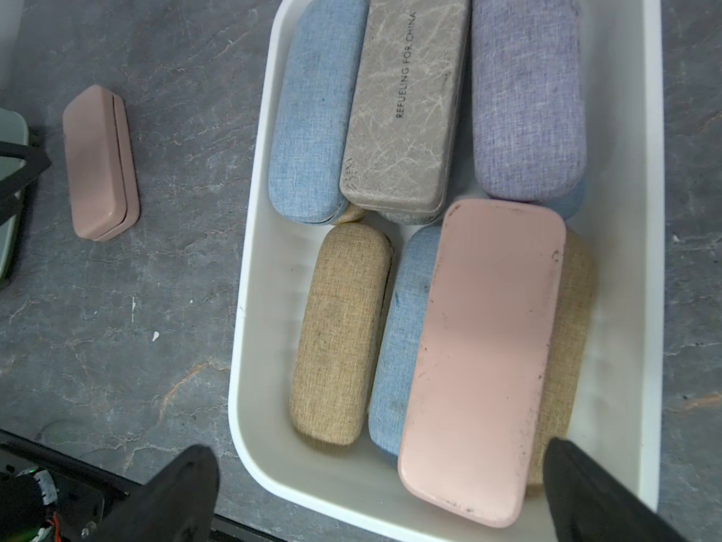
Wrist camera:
(1) Which object has the greater depth, the surface at column 433, row 199 or the surface at column 335, row 345? Reply in plain English.
Solution: The farther one is the surface at column 335, row 345.
(2) Between the surface at column 635, row 39 and the surface at column 145, row 269, which is nearer the lens? Reply in plain English.
Solution: The surface at column 635, row 39 is nearer.
(3) For this image, determine the depth of the surface at column 147, row 462. Reply in plain English.
Solution: Around 370 mm.
(4) Looking at this photo, what's the depth of the surface at column 718, row 455? Reply in plain English.
Solution: I'd say 202 mm.
